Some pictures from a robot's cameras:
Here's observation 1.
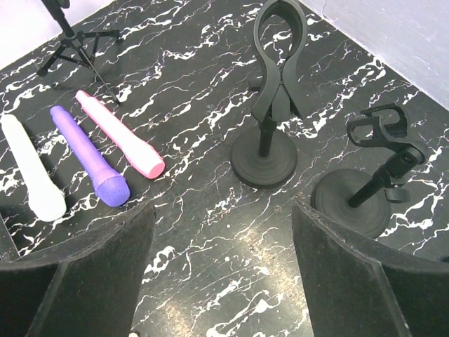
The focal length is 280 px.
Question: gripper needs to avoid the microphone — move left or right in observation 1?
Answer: right

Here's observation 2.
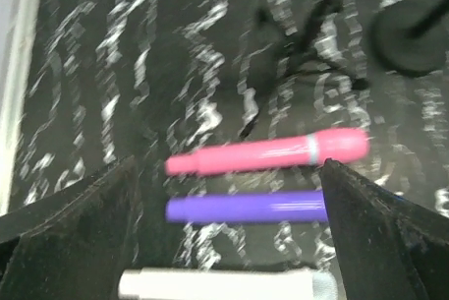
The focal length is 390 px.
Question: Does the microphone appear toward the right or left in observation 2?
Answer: right

